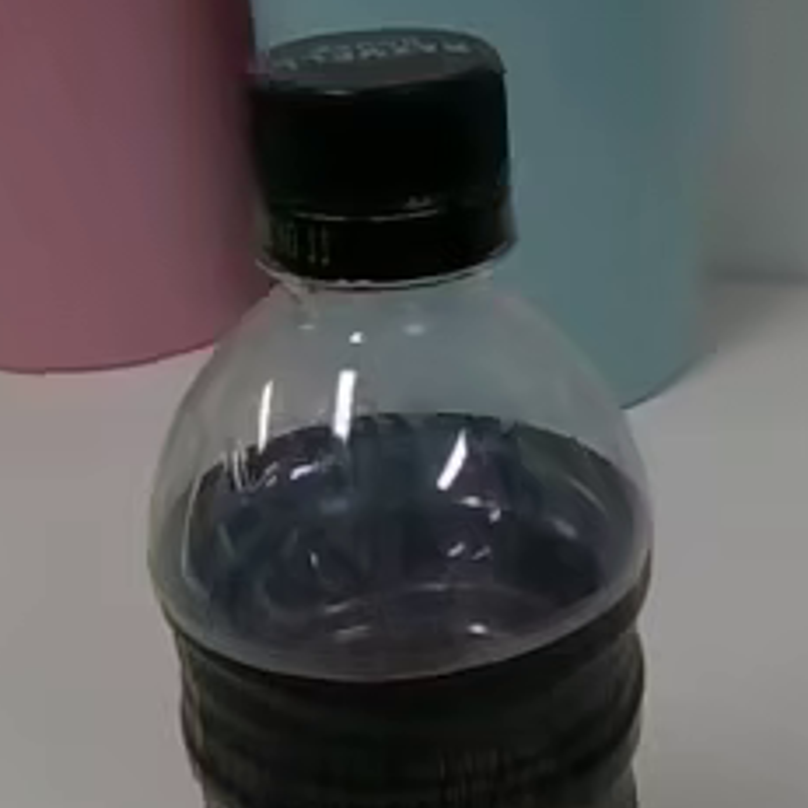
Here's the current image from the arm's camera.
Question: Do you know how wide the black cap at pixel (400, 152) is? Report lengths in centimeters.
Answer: 2.8 cm, roughly.

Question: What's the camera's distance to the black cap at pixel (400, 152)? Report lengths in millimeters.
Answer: That's 149 mm.

